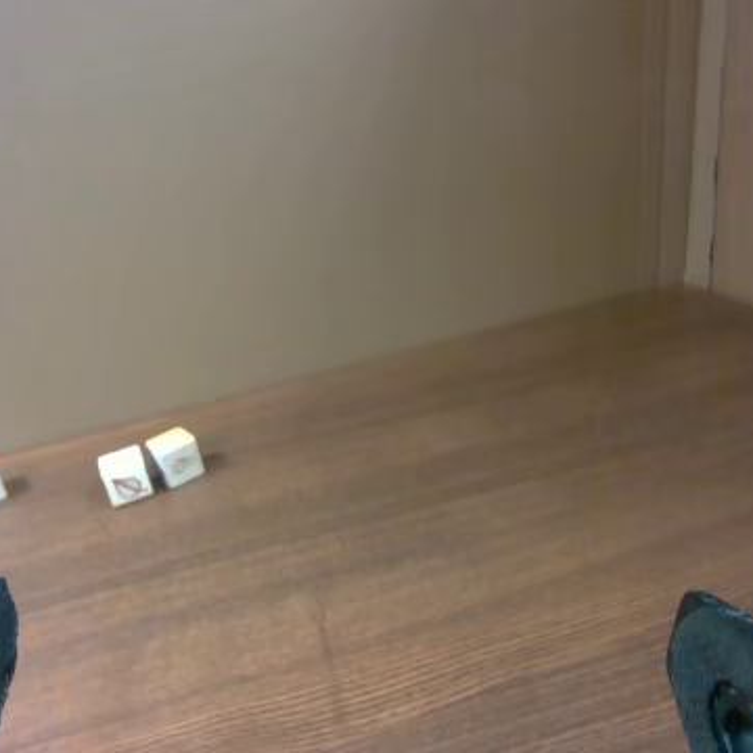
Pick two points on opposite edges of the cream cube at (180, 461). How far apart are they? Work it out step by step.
Actual size ≈ 4.1 cm
Opposite edges: (165, 432), (190, 480)
Size in pixels = sqrt((190 - 165)^2 + (480 - 432)^2) = 54 px
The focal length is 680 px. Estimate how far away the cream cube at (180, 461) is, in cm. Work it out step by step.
Distance = focal length * actual size / size in pixels = 680 * 4.1 / 54 = 51.6 cm
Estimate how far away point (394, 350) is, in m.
0.673
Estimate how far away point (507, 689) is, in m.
0.302
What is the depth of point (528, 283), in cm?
68.4
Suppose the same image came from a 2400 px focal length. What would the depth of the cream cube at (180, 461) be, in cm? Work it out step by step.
Distance = focal length * actual size / size in pixels = 2400 * 4.1 / 54 = 182.2 cm
